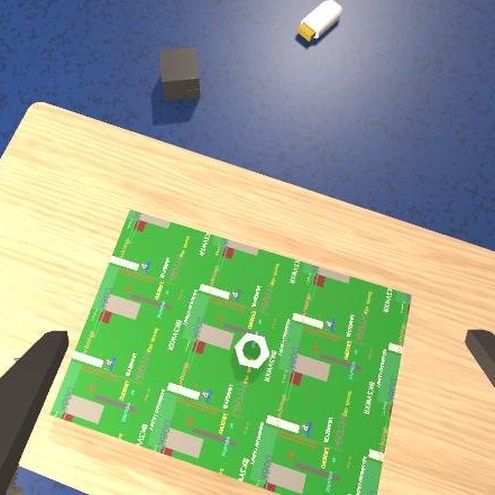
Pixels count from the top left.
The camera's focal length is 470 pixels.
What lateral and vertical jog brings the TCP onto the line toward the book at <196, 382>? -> 1 inch to the left, 6 inches down
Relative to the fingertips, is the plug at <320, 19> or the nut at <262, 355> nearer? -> The nut
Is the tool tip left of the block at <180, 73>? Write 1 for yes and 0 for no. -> 0
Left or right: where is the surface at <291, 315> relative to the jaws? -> Right
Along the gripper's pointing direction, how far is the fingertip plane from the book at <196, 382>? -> 6 inches
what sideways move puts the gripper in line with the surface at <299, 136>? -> 2 inches to the right
